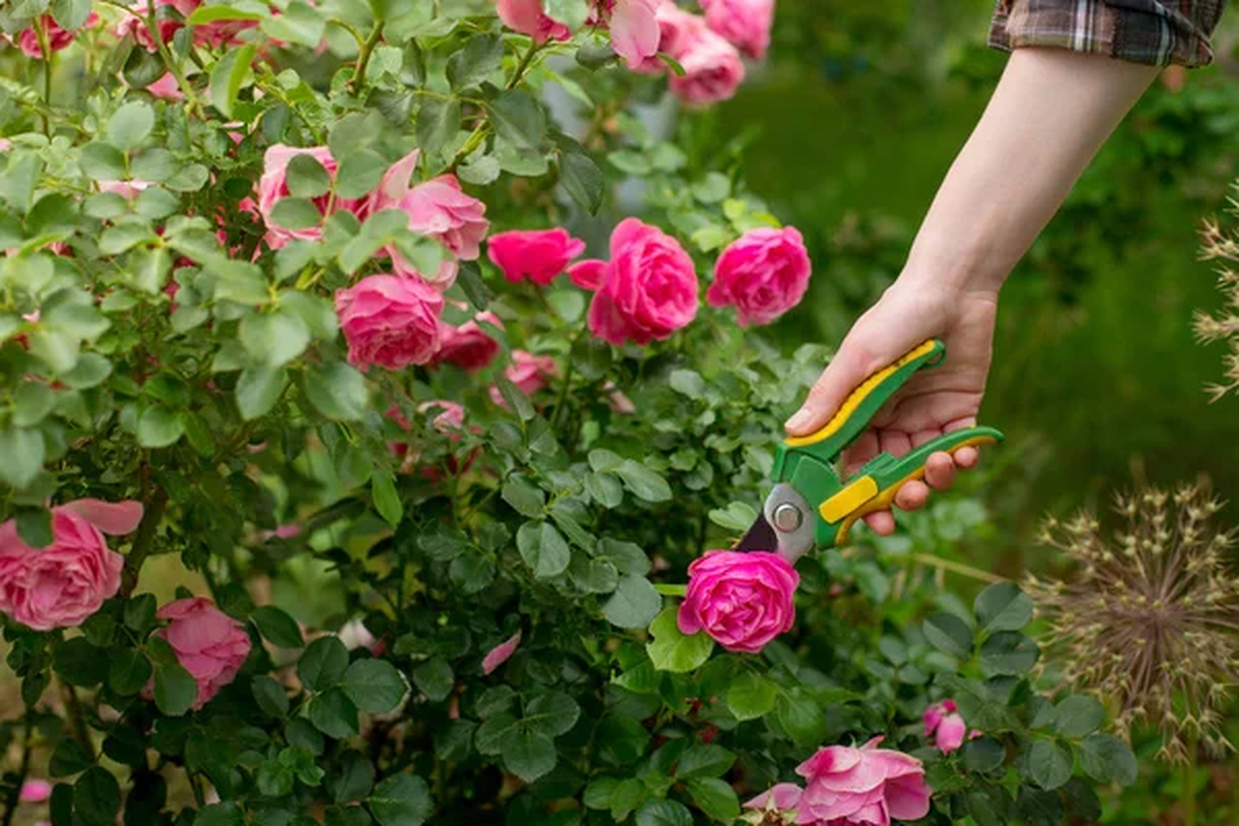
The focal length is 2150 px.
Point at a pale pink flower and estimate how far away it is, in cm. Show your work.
Position in the image: (740, 599)
Opposite edges: (680, 606), (793, 593)
Apparent size = sqrt((793 - 680)**2 + (606 - 593)**2) = 114 px
True size ~ 6.3 cm
Distance from the camera = focal length * true size / apparent size = 2150 * 6.3 / 114 = 118.8 cm
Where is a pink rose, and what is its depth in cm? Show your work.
Position in the image: (643, 288)
Opposite edges: (622, 343), (659, 230)
Apparent size = sqrt((659 - 622)**2 + (343 - 230)**2) = 119 px
True size ~ 7.4 cm
Distance from the camera = focal length * true size / apparent size = 2150 * 7.4 / 119 = 133.7 cm
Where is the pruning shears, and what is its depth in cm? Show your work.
Position in the image: (820, 475)
Opposite edges: (738, 550), (944, 358)
Apparent size = sqrt((944 - 738)**2 + (550 - 358)**2) = 282 px
True size ~ 16.3 cm
Distance from the camera = focal length * true size / apparent size = 2150 * 16.3 / 282 = 124.3 cm
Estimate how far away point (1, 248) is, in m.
1.070
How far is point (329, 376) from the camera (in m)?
1.064
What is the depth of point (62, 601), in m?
1.120
